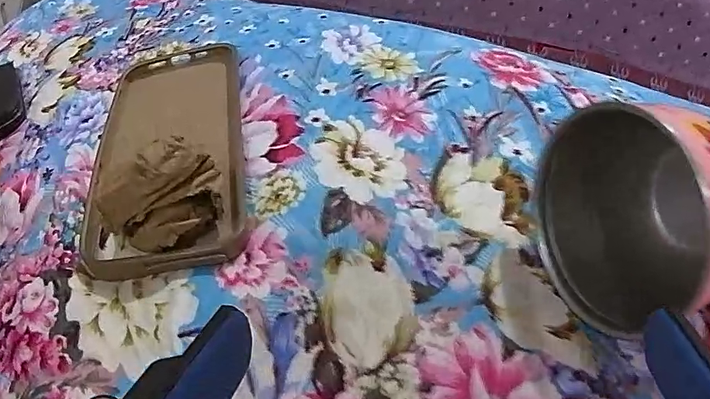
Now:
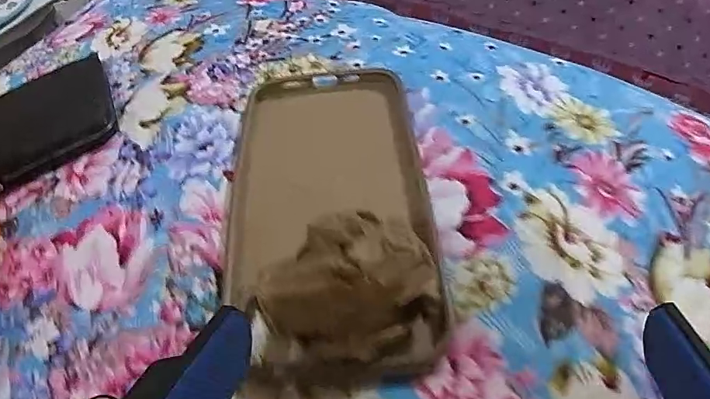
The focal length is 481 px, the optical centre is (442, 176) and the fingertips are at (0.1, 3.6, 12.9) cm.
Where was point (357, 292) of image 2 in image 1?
[150, 182]
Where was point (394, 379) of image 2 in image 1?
[201, 269]
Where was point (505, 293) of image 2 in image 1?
[294, 199]
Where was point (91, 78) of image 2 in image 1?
[6, 78]
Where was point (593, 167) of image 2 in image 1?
[390, 98]
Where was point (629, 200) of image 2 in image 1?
[420, 122]
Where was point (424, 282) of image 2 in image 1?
[209, 181]
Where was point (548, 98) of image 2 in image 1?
[360, 50]
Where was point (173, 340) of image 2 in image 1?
[50, 256]
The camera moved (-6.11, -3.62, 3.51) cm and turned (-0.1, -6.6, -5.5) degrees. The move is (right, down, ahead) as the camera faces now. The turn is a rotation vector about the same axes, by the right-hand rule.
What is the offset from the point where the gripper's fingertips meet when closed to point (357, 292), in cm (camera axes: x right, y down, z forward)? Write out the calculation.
Same point in image 1: (150, 182)
Lens distortion: too large to triangulate
Depth by eye ≈ 11.9 cm
Right of the camera = (x - centre x) · depth / focal length = (357 - 442) · 11.9 / 481 = -2.1 cm
Down from the camera = (y - centre y) · depth / focal length = (292 - 176) · 11.9 / 481 = 2.9 cm
From the fingertips = (right, down, depth) - fingertips = (-2.1, 2.9, 11.9) - (0.1, 3.6, 12.9) = (-2.2, -0.7, -1.0) cm
Between the fingers? maybe
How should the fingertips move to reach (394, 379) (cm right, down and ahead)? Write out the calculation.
Same point in image 1: (201, 269)
Lens distortion: too large to triangulate
Depth by eye ≈ 13.9 cm
Right of the camera ≈ -1.5 cm
Down from the camera ≈ 6.3 cm
From the fingertips = (right, down, depth) - fingertips = (-1.5, 6.3, 13.9) - (0.1, 3.6, 12.9) = (-1.6, 2.7, 1.0) cm
Between the fingers? no
